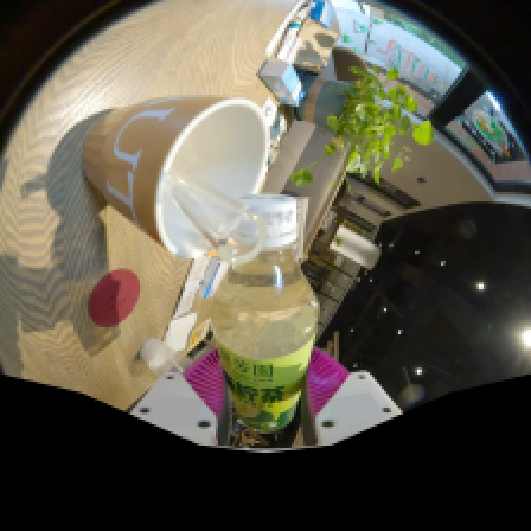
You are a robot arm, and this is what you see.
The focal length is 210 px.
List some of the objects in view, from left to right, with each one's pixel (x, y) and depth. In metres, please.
1. red round coaster: [112, 299]; 0.204 m
2. brown paper cup: [221, 143]; 0.116 m
3. white cylinder: [356, 247]; 4.830 m

